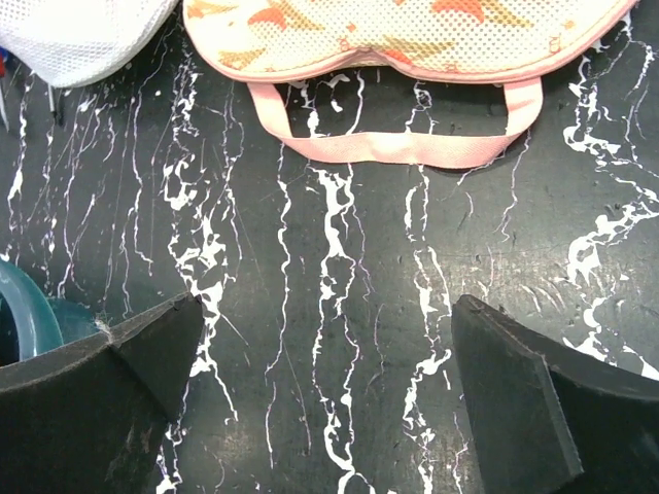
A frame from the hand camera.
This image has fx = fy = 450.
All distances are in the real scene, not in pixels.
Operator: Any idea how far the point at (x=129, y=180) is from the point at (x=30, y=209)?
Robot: 11.4 cm.
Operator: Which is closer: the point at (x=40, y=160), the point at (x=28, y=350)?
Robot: The point at (x=28, y=350).
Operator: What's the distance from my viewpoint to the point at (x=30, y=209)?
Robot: 41.3 cm.
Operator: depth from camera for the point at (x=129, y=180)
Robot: 37.7 cm.
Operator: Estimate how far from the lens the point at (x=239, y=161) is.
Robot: 34.1 cm.
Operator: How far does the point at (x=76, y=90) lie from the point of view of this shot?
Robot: 42.2 cm.
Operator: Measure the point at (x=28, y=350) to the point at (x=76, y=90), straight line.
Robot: 26.8 cm.
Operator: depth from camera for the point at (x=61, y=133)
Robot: 41.8 cm.
